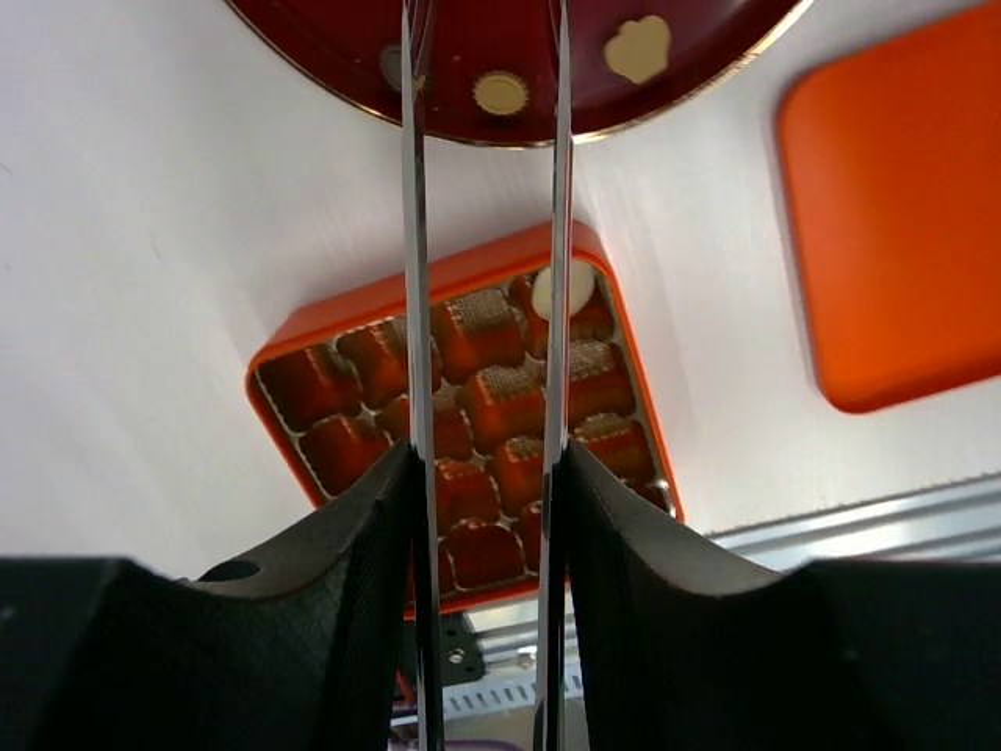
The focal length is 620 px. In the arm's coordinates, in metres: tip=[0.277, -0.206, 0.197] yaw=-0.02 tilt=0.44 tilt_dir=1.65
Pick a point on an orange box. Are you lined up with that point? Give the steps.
Orange box: at (491, 265)
Where the gripper would land: (506, 274)
Offset right in the image ≈ -0.006 m
Offset up in the image ≈ 0.009 m
Image right, in the arm's axes = (cos(yaw), sin(yaw)) = (cos(-0.02), sin(-0.02)) = (1.000, -0.020)
Image up, in the arm's axes = (-sin(yaw), cos(yaw)) = (0.020, 1.000)
Move = offset right × image right + offset up × image up = -0.006 × (1.000, -0.020) + 0.009 × (0.020, 1.000) = (-0.006, 0.009) m
Target = tip + move = (0.277, -0.206) + (-0.006, 0.009) = (0.271, -0.197) m
Distance to move = √((-0.006)² + 0.009²) = 0.011 m
Lined up (within 0.02 m)? 0.011 < 0.02, so yes
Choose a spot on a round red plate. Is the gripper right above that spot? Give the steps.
Round red plate: at (341, 43)
Where the gripper would land: (506, 274)
Offset right in the image ≈ -0.075 m
Offset up in the image ≈ 0.099 m
Image right, in the arm's axes = (cos(yaw), sin(yaw)) = (cos(-0.02), sin(-0.02)) = (1.000, -0.020)
Image up, in the arm's axes = (-sin(yaw), cos(yaw)) = (0.020, 1.000)
Move = offset right × image right + offset up × image up = -0.075 × (1.000, -0.020) + 0.099 × (0.020, 1.000) = (-0.073, 0.101) m
Target = tip + move = (0.277, -0.206) + (-0.073, 0.101) = (0.204, -0.105) m
Distance to move = √((-0.073)² + 0.101²) = 0.125 m
Lined up (within 0.02 m)? 0.125 ≥ 0.02, so no
